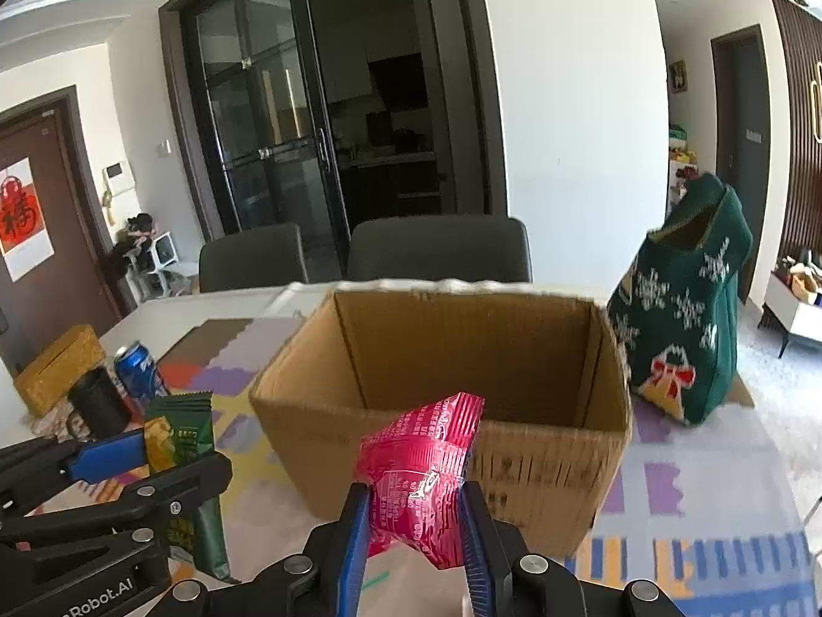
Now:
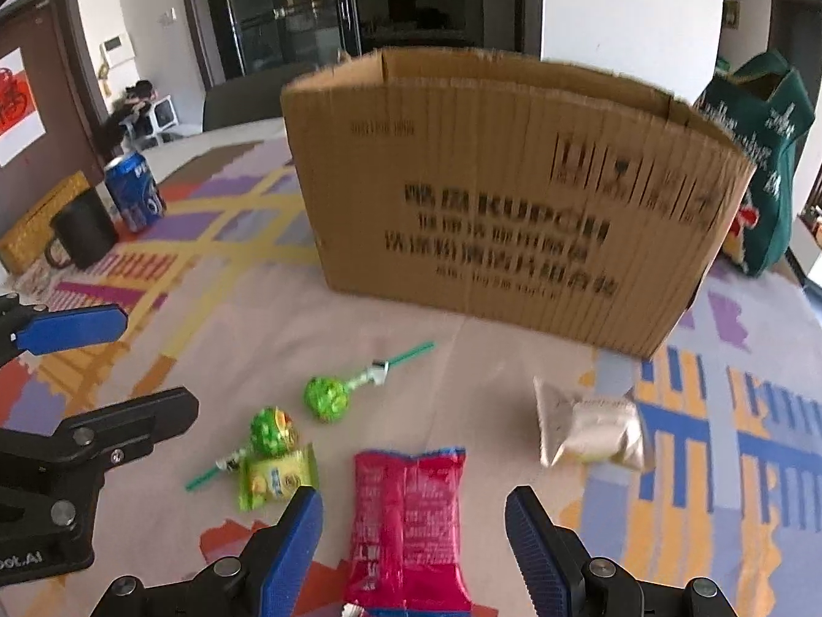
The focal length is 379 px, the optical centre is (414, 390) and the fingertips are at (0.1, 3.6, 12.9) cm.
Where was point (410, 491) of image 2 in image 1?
out of view
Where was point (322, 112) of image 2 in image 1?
[280, 420]
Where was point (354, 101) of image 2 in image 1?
[303, 418]
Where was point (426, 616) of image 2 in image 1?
out of view
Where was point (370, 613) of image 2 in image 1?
out of view
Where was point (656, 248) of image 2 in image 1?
[549, 503]
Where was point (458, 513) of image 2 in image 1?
out of view
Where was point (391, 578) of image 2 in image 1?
out of view
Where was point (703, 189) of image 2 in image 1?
[580, 466]
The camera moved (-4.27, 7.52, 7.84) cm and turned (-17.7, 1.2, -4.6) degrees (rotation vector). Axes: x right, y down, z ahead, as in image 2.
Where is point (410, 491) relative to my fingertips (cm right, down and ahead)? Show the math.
Same point in image 1: out of view, so can't triangulate
Depth by eye ≈ 16.6 cm
Right of the camera = (x − centre x) × depth ÷ focal length = (410 − 414) × 16.6 ÷ 379 = -0.2 cm
Down from the camera = (y − centre y) × depth ÷ focal length = (491 − 390) × 16.6 ÷ 379 = 4.4 cm
Offset = (right, down, depth) − fingertips = (-0.2, 4.4, 16.6) − (0.1, 3.6, 12.9) = (-0.3, 0.8, 3.7) cm
Between the fingers? no
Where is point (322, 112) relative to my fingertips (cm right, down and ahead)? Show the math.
Same point in image 1: (280, 420)
Lens distortion: too large to triangulate
Depth by eye ≈ 14.3 cm
Right of the camera ≈ -4.5 cm
Down from the camera ≈ -13.5 cm
Offset = (right, down, depth) − fingertips = (-4.5, -13.5, 14.3) − (0.1, 3.6, 12.9) = (-4.6, -17.1, 1.4) cm
Between the fingers? no
